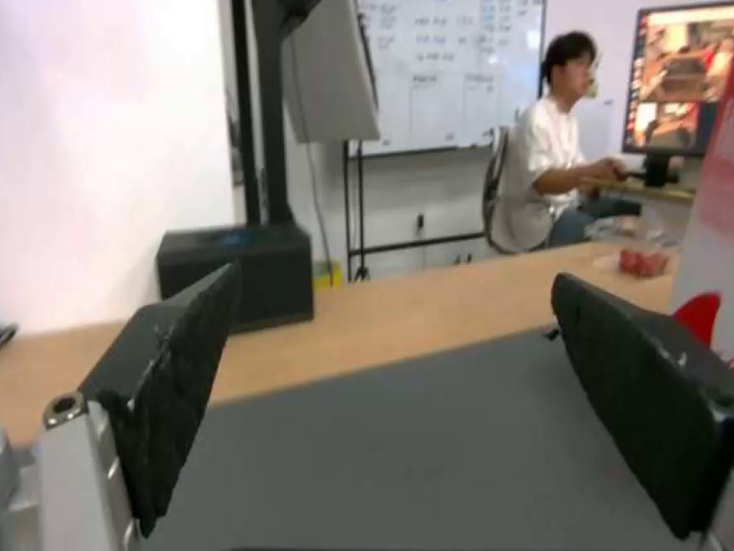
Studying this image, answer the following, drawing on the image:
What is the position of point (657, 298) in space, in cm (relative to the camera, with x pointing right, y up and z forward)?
(46.0, -2.8, 64.4)

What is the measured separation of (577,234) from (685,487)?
2.221 m

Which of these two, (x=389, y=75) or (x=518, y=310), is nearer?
(x=518, y=310)

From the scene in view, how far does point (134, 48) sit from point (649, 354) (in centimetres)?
66.9

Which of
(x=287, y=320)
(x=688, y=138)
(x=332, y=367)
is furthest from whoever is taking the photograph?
(x=688, y=138)

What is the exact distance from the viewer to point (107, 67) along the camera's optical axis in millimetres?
562

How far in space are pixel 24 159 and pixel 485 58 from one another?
10.349 ft

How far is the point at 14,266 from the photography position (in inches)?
22.07

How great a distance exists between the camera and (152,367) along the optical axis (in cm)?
8.4

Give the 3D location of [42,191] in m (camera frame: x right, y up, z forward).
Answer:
(-0.454, 0.088, 0.558)

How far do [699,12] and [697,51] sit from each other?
100 millimetres

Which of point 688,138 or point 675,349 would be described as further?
point 688,138

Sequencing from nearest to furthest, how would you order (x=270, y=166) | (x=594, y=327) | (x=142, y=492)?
1. (x=142, y=492)
2. (x=594, y=327)
3. (x=270, y=166)

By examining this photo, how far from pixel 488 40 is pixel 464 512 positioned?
329.2cm

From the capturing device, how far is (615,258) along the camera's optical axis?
814 millimetres

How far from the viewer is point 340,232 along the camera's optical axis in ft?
10.170

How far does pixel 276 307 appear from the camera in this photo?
1.886 feet

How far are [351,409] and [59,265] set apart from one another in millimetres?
479

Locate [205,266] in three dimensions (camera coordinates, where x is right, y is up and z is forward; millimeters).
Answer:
(-212, 9, 528)

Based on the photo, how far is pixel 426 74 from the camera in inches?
117.52

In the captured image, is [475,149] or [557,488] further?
[475,149]

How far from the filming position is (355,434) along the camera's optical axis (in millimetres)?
374

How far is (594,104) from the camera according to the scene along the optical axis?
3.615m
